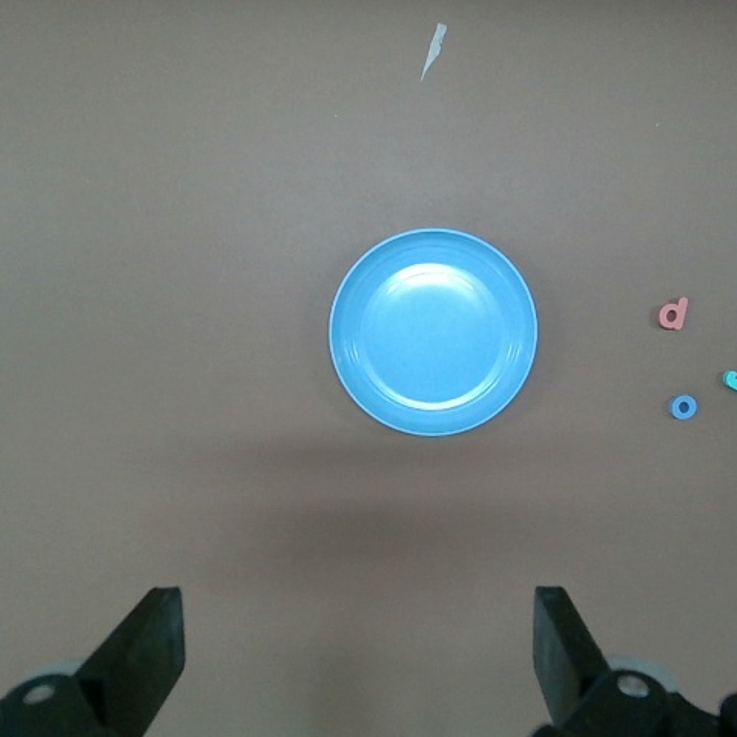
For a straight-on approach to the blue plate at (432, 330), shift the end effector four centimetres right and seven centimetres up.
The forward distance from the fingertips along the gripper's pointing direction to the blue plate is forty-three centimetres.
